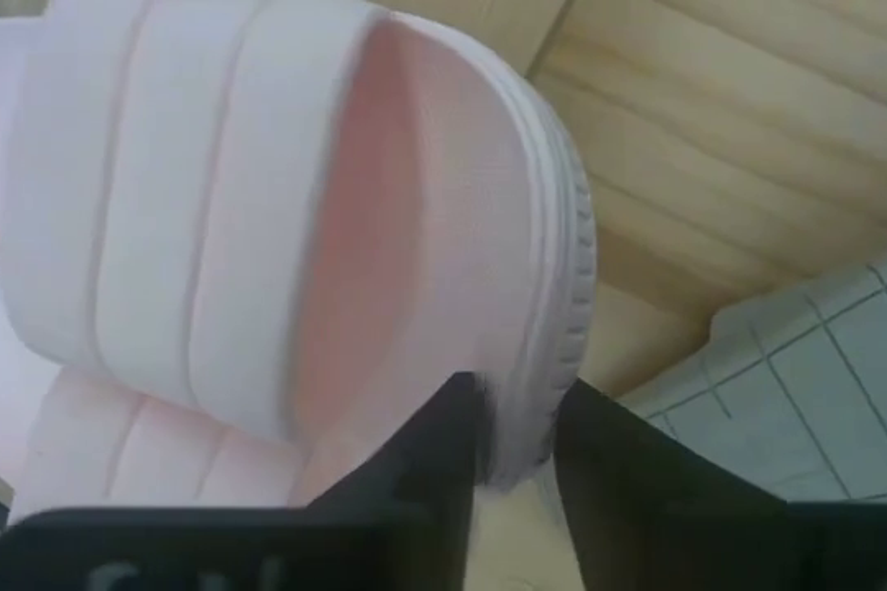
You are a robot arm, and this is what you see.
the grey slide at (830, 399) ahead of fingertips along the gripper's axis:
9.5 cm
gripper-frame vertical shift to the pale pink slide at (268, 178):
4.0 cm up
shift to point the gripper at the grey slide at (830, 399):
14.1 cm to the right / 6.1 cm down
end effector to the pale pink slide at (268, 178) axial:
1.8 cm
